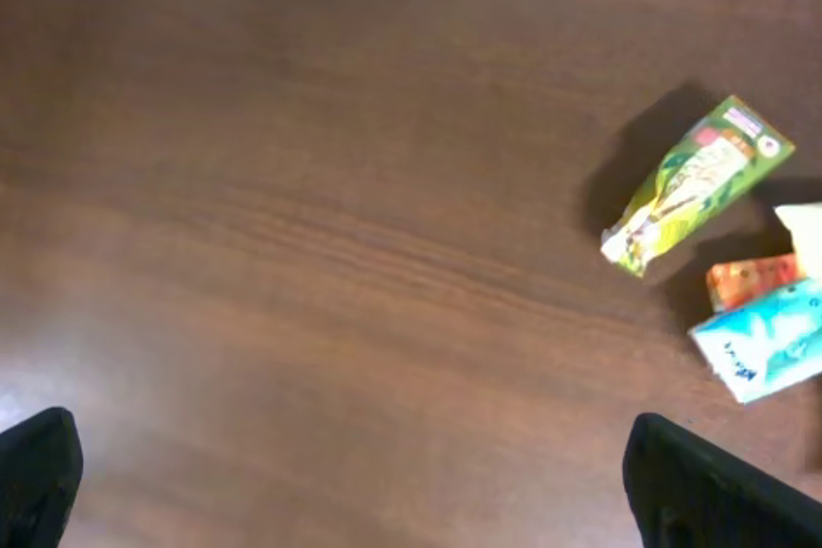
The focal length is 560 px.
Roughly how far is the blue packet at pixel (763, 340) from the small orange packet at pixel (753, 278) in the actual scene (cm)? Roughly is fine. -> Just about 5 centimeters.
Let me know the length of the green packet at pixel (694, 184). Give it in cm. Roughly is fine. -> I'd put the green packet at pixel (694, 184) at 14 centimeters.
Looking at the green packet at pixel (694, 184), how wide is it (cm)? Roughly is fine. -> About 5 centimeters across.
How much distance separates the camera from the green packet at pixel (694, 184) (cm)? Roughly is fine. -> Roughly 38 centimeters from the viewpoint.
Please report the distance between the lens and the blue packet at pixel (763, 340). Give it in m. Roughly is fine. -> Estimated at 0.35 meters.
